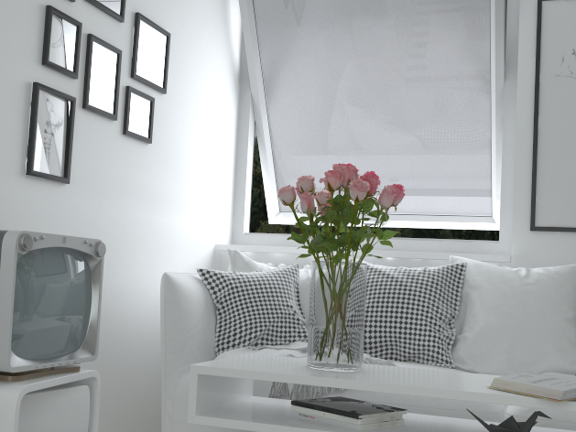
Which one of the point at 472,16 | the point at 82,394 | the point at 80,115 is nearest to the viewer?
the point at 82,394

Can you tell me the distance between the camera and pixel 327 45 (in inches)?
163

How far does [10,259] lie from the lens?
6.38 ft

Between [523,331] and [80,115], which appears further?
[523,331]

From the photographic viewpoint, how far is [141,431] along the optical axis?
3388 mm

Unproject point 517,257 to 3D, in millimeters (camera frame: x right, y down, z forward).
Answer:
(1035, 188, 3703)

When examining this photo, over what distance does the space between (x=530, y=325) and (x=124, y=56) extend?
6.18 ft

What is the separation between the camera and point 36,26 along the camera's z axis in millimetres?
2644

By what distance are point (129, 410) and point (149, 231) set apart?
746mm

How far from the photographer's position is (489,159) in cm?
414

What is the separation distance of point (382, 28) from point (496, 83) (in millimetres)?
612

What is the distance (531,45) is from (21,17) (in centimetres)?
230

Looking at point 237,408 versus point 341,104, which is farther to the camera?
point 341,104

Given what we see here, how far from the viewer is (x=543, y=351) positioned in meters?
3.06

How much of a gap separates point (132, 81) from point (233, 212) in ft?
4.01

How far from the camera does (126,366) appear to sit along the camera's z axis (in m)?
3.26

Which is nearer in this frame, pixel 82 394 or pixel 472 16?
pixel 82 394

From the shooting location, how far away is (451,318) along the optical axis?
10.9 feet

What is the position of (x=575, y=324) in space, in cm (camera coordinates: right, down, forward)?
(110, 41, 314)

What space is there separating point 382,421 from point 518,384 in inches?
15.5

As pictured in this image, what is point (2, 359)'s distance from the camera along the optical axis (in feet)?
6.32

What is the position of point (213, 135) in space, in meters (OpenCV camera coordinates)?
(-0.37, -0.40, 4.04)

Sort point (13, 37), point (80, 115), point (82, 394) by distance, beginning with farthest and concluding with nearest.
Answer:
point (80, 115) → point (13, 37) → point (82, 394)
